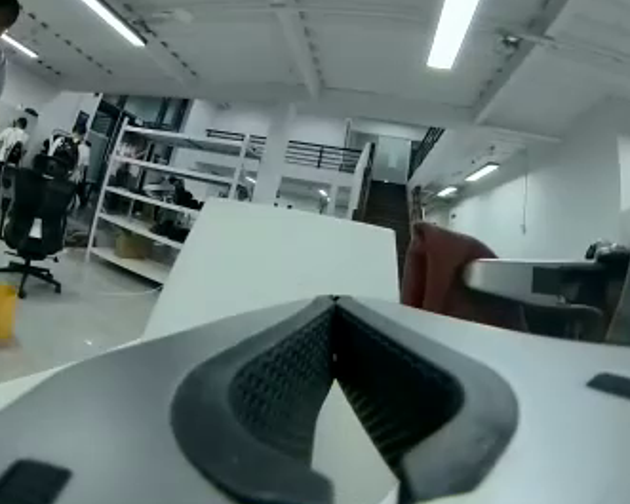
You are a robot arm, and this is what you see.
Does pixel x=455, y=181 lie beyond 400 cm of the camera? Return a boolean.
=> True
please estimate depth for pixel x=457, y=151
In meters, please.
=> Close to 4.238 m.
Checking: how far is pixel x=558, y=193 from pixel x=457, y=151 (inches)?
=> About 73.8 in apart.
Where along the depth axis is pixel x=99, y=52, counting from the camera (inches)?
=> Maybe 116.5 in.
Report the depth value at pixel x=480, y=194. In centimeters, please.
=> About 502.4 cm from the camera.
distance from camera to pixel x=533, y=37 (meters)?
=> Around 1.274 m.
